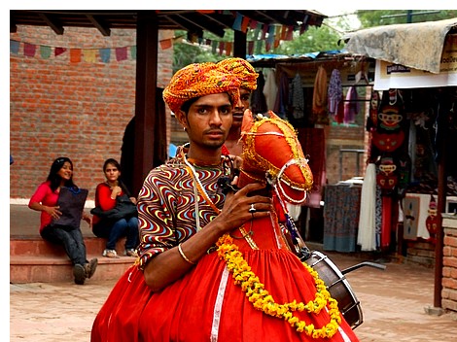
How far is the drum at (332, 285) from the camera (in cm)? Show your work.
Edge pixels: (311, 251), (362, 323)
Real size ~ 32.2 cm
Apparent size = sqrt((362 - 311)**2 + (323 - 251)**2) = 88 px
Focal length ~ 980 px
Depth = focal length * real size / apparent size = 980 * 32.2 / 88 = 358.6 cm
